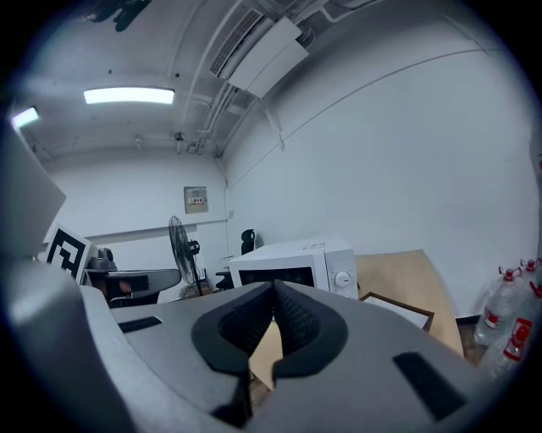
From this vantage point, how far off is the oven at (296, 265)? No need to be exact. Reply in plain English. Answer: The oven at (296, 265) is at a depth of 0.4m.
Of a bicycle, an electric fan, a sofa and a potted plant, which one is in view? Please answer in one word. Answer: Fan
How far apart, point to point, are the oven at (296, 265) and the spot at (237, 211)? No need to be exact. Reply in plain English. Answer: Going straight from the oven at (296, 265) to the spot at (237, 211) covers 2.4m.
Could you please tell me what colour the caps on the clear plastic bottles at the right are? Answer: Red
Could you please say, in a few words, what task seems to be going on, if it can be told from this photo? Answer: Unclear; the gripper appears empty
